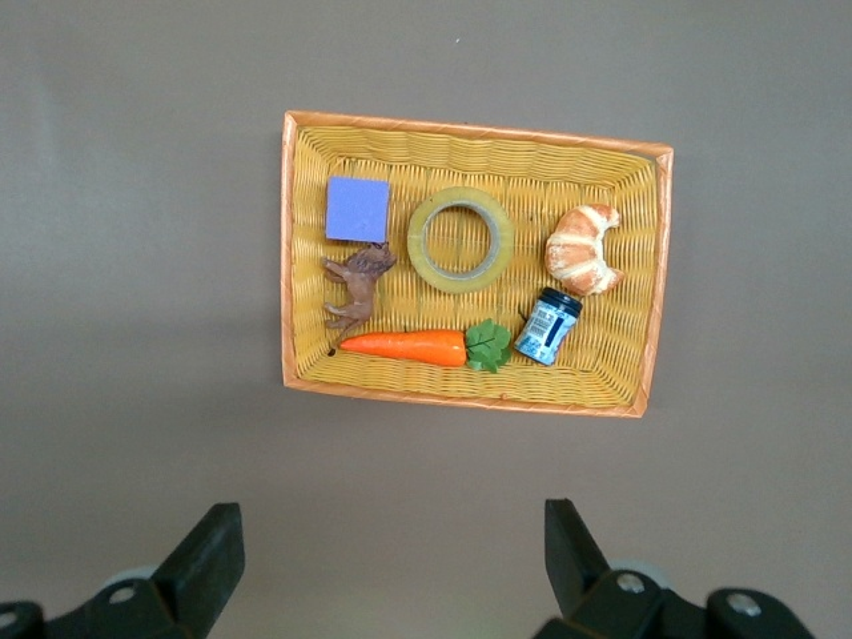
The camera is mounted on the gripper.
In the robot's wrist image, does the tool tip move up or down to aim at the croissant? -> up
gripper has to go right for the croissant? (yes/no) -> yes
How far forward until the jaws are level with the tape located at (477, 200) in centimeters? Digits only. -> 40.4
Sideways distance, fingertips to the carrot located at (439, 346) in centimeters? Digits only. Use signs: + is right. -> 2.7
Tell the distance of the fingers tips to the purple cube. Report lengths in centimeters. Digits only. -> 38.9
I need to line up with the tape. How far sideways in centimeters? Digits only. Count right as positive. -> 6.6
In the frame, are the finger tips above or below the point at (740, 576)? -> above
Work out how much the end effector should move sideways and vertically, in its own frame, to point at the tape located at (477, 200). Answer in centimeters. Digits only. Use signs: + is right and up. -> 6.6, 14.3
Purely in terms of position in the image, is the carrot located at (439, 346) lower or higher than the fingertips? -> higher
